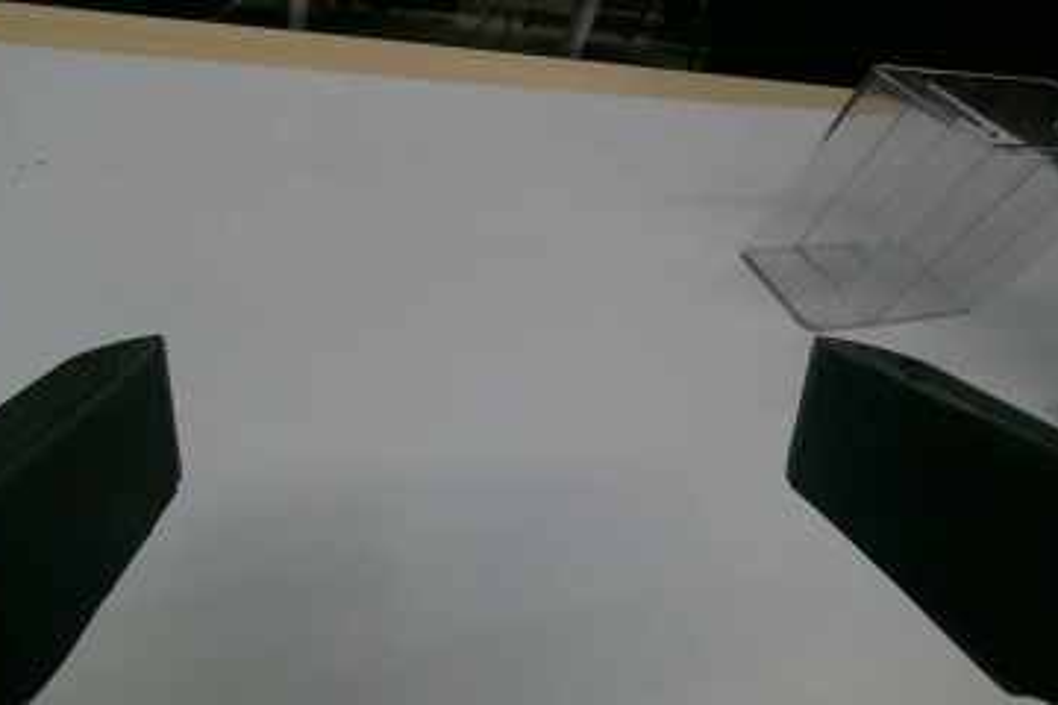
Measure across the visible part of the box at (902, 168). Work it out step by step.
Real span: about 12.0 cm
Opposite edges: (902, 69), (902, 321)
Span in the image = 321 - 69 = 252 px
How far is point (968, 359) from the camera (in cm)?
31.8
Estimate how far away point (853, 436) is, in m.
0.085
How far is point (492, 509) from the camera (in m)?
0.205
